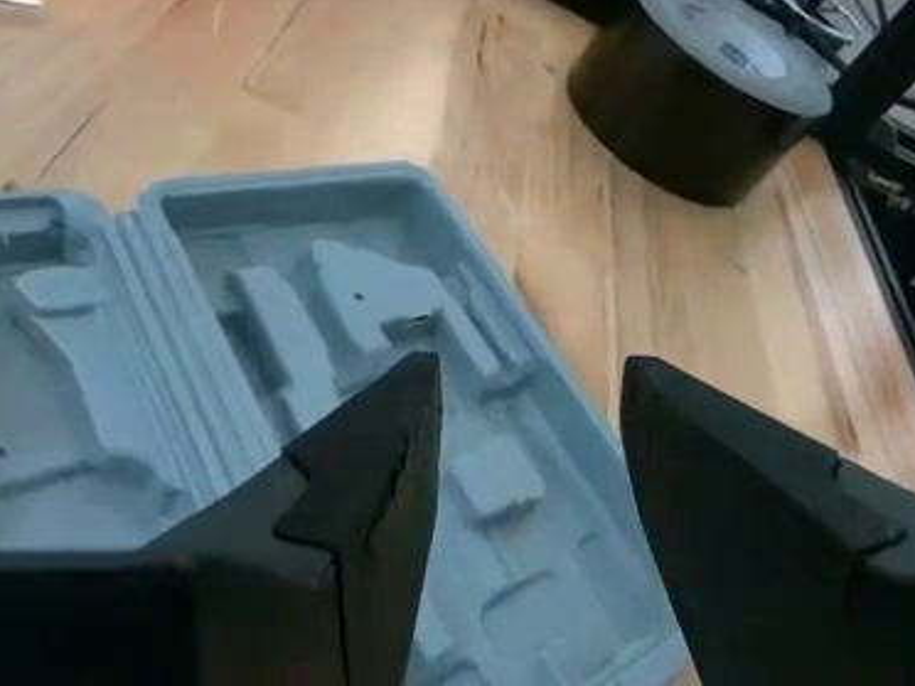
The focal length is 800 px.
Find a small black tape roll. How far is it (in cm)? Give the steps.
Location: (694, 84)
Opposite edges: (605, 30), (785, 150)
Size in pixels = √((785 - 605)² + (150 - 30)²) = 216 px
Real size ≈ 12.3 cm
Distance = focal length × real size / size in pixels = 800 × 12.3 / 216 = 45.6 cm
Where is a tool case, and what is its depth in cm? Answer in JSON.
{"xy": [163, 330], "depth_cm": 23.1}
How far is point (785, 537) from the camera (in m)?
0.065
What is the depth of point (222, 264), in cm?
26.6
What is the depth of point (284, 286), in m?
0.255
